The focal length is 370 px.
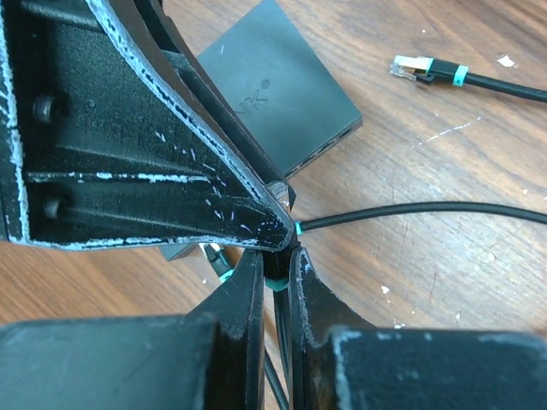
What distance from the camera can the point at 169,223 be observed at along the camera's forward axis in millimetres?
119

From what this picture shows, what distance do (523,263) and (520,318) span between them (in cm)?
3.4

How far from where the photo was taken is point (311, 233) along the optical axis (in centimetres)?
25.1

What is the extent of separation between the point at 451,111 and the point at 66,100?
0.216m

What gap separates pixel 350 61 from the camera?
246mm

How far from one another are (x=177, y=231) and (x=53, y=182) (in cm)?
3.7

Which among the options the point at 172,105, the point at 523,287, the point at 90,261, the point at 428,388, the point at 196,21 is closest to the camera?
the point at 428,388

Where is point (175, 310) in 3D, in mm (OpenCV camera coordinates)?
(-73, 79, 276)

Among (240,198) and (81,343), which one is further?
(240,198)

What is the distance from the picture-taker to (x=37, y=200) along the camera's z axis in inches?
3.92

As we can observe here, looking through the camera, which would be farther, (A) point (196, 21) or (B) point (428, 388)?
(A) point (196, 21)

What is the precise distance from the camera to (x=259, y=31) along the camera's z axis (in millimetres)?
236

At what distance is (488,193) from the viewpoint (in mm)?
224

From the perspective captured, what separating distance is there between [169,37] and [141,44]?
0.029 metres

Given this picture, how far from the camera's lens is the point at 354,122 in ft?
0.727

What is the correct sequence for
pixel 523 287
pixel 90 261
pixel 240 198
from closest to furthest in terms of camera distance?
pixel 240 198 < pixel 523 287 < pixel 90 261

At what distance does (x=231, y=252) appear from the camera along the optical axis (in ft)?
0.853

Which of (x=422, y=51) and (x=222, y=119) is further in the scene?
(x=422, y=51)

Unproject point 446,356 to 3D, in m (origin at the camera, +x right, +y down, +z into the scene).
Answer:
(0.015, 0.013, 0.032)

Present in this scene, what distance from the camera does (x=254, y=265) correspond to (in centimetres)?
12.2

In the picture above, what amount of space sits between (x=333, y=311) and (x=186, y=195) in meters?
0.057

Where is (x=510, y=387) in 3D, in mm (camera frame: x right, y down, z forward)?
(20, 15, 30)
